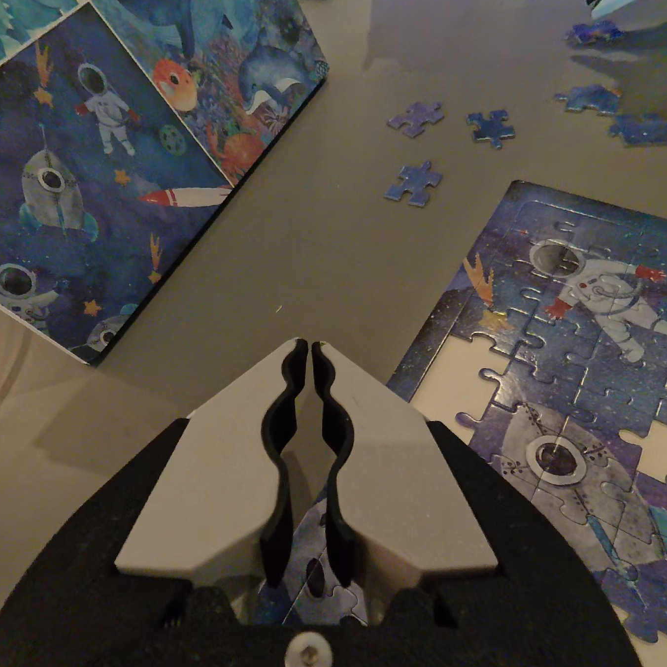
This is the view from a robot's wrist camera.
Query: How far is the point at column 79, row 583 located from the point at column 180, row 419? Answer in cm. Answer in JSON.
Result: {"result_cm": 4.1}
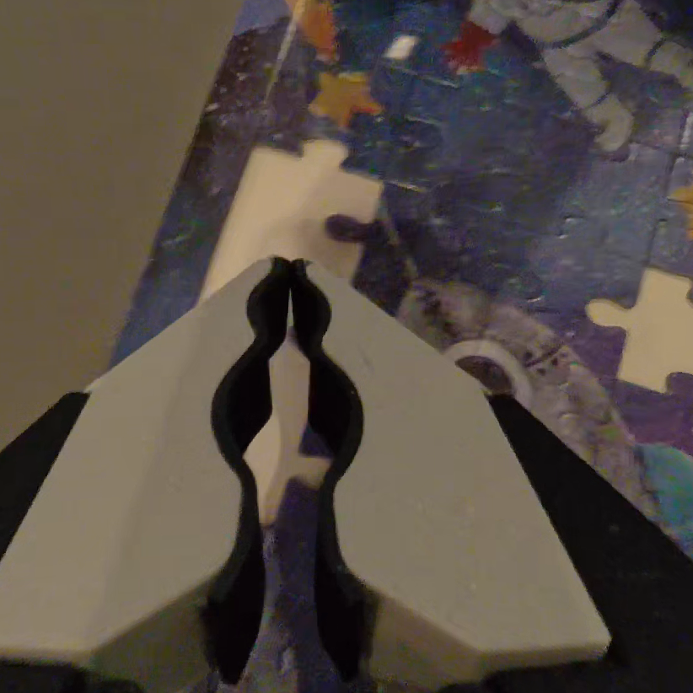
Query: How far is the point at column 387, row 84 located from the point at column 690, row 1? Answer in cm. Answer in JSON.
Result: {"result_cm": 7.5}
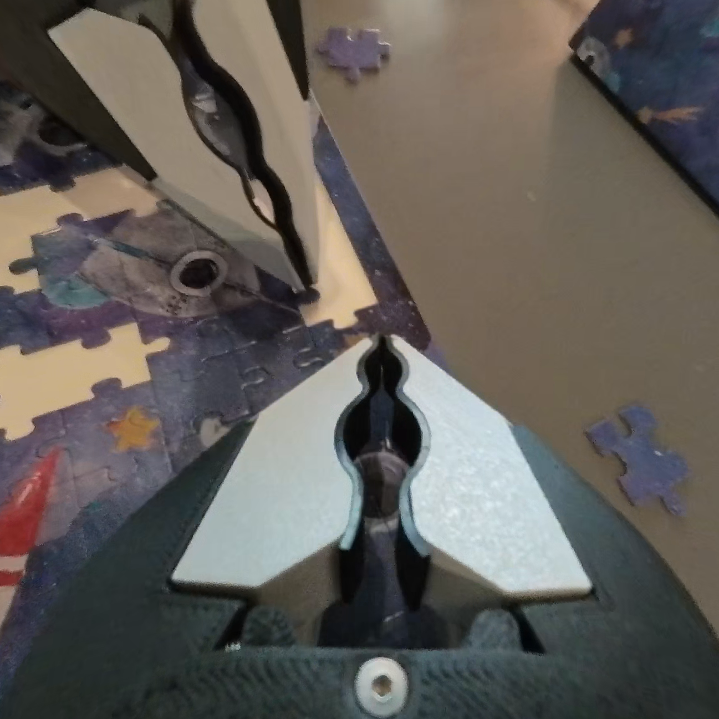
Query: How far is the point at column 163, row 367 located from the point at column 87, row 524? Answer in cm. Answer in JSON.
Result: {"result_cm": 5.8}
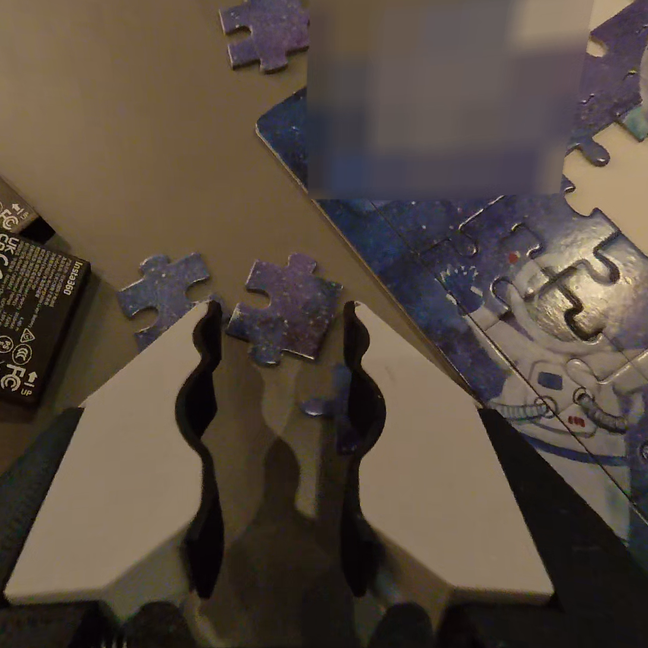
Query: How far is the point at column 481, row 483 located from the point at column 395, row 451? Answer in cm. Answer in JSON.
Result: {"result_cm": 1.5}
